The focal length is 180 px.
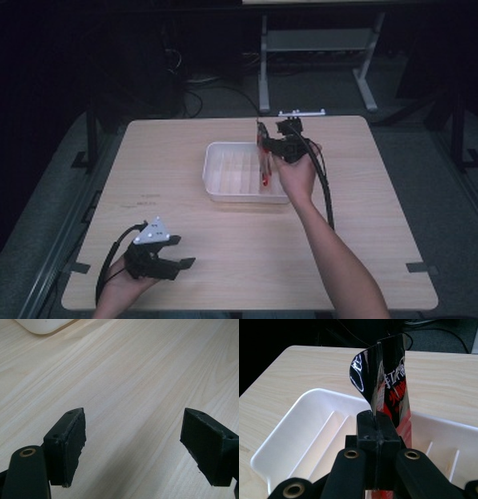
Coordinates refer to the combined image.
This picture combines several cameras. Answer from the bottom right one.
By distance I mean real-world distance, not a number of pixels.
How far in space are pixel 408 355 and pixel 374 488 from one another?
1.105ft

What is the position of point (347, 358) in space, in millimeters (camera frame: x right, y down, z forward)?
(-25, -118, 425)

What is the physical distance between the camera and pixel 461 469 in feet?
0.67

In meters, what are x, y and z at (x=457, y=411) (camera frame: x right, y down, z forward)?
(0.146, 0.003, 0.269)

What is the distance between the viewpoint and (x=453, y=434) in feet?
0.56

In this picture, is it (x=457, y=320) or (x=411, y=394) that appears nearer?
(x=411, y=394)

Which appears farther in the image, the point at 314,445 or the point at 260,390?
the point at 260,390

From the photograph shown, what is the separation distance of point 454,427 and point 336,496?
0.15 meters

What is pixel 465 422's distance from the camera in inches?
10.07

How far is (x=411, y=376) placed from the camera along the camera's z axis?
1.100 feet

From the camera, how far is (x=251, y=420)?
38.8cm

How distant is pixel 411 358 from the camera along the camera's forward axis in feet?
1.19

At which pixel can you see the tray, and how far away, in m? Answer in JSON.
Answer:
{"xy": [280, 445], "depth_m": 0.225}

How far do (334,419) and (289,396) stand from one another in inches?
7.94

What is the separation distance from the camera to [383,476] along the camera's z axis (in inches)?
3.14

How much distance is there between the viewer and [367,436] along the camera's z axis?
0.267ft

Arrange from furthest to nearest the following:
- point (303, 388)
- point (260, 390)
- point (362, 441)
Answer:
1. point (260, 390)
2. point (303, 388)
3. point (362, 441)

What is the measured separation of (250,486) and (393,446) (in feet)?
1.01
